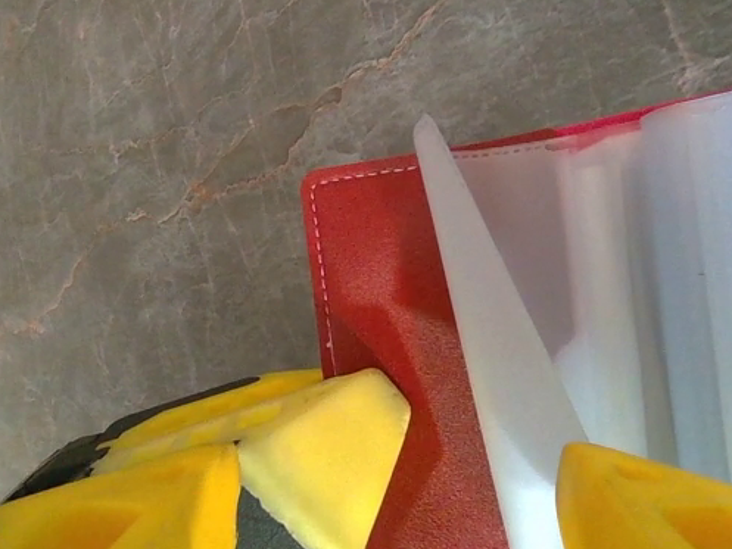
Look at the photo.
> What is the direct line distance between the surface at (x=656, y=353) and the surface at (x=53, y=458)?
A) 21.7 centimetres B) 7.7 centimetres C) 12.9 centimetres D) 36.5 centimetres
C
> whether the surface at (x=295, y=302) is farther from the viewer than the surface at (x=53, y=458)
A) Yes B) No
A
> Give the 3D distance separating the surface at (x=567, y=106) and the surface at (x=564, y=495).
A) 20.8 centimetres B) 12.2 centimetres C) 7.1 centimetres
C
> What depth does the camera see the surface at (x=567, y=106) at?
A) 11.0 centimetres B) 18.1 centimetres
A
> Which one's further back, the surface at (x=656, y=353) or the surface at (x=352, y=41)?
A) the surface at (x=352, y=41) B) the surface at (x=656, y=353)
A
